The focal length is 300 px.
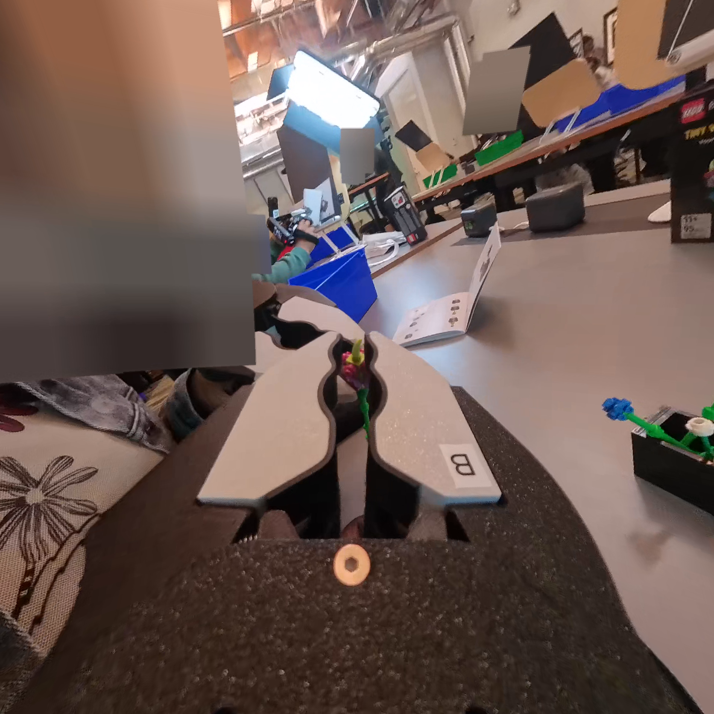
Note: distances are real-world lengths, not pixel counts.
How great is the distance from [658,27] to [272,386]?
568 millimetres

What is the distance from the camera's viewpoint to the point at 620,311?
0.270 m

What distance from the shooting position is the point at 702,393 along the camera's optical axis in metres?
0.178

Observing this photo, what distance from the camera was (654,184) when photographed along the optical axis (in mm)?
487

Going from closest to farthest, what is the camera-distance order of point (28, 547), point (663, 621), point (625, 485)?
point (663, 621) < point (28, 547) < point (625, 485)

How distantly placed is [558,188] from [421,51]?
6.248m

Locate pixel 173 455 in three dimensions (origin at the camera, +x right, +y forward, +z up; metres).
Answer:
(-0.044, 0.073, -0.024)

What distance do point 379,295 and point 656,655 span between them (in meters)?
0.582

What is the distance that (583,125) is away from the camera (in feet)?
5.068

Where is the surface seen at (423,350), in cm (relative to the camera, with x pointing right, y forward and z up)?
(8.1, 36.8, 0.9)

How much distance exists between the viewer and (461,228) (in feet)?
2.695

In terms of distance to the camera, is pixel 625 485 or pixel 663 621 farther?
pixel 625 485

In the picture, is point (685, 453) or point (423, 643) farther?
point (685, 453)

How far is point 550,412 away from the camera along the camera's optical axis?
0.704ft

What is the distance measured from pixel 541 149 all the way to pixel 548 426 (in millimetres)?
1976

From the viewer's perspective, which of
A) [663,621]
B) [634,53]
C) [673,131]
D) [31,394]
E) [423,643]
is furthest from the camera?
[634,53]

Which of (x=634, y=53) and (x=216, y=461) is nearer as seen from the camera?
(x=216, y=461)

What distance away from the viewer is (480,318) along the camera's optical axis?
14.66 inches

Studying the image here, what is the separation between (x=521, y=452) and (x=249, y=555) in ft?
0.210

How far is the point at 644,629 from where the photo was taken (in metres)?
0.115

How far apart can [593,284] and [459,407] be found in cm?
33.9

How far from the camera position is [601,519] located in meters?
0.149

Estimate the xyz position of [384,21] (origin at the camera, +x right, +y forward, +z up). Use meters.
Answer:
(0.400, 4.324, 4.815)
